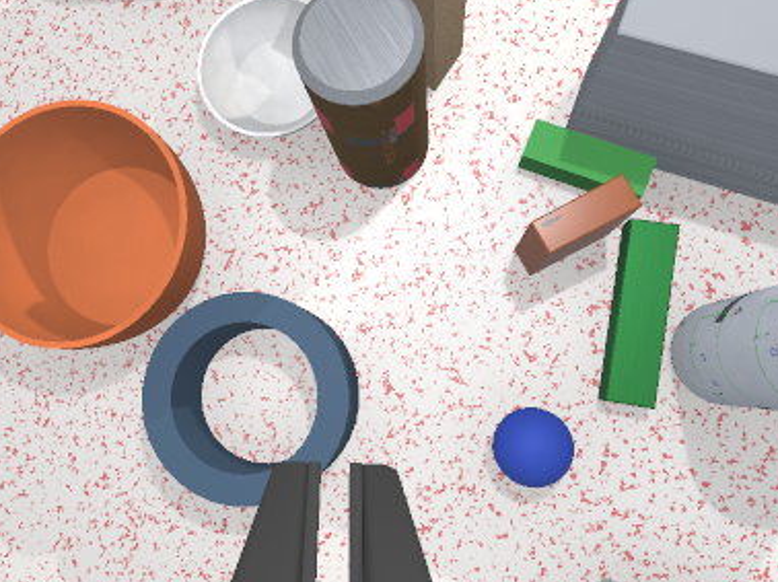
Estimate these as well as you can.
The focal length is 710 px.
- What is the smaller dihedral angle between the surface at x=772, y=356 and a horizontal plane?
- 90°
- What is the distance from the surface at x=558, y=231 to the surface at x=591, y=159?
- 0.074 metres
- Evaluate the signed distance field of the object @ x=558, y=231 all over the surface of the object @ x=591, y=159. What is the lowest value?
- 0.009 metres
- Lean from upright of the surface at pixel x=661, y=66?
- 0°
